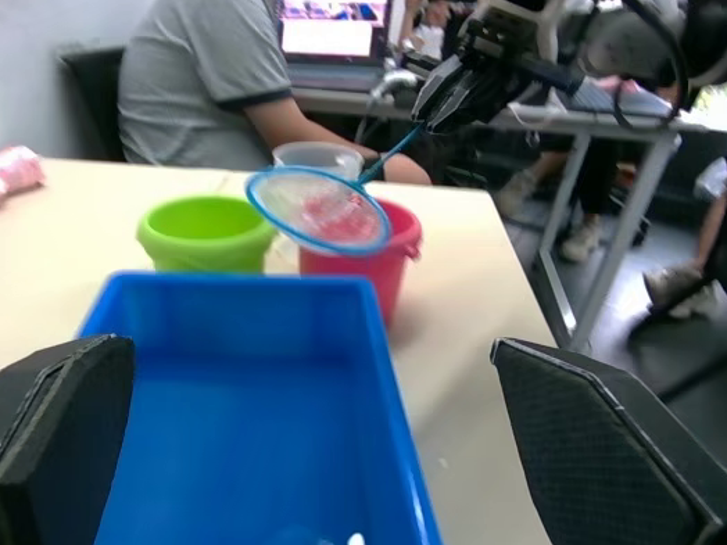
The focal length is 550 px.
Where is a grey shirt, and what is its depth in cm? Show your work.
Position in the image: (203, 60)
Edges: (121, 81), (289, 81)
Size in pixels = 289 - 121 = 168 px
Real size ≈ 31.5 cm
Depth = focal length · real size / size in pixels = 550 · 31.5 / 168 = 103.1 cm
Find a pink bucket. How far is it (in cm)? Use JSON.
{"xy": [385, 268], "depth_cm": 39.6}
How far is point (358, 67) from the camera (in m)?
1.34
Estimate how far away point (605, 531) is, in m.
0.07
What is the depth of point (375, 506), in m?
0.29
